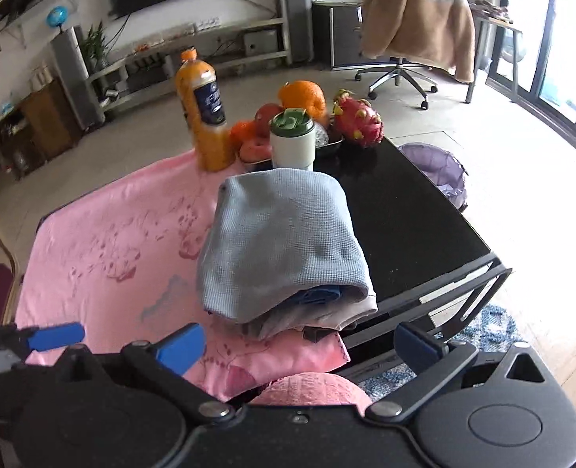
- dist the green lid at pixel (292, 123) to the tan coat at pixel (418, 25) (centimetres): 124
- direct distance the grey-blue cloth at pixel (283, 243)–the pink dog-print blanket at pixel (113, 243) (centimetres): 42
- point-to-point distance point (498, 142)–the orange juice bottle at pixel (204, 108) (centimetres): 158
- depth at the tan coat at pixel (418, 25) (centimetres): 111
- nearer to lens (point (221, 327) / the pink dog-print blanket at pixel (113, 243)): point (221, 327)
- Euclidean distance point (221, 327) to point (493, 172) (centimetres): 137
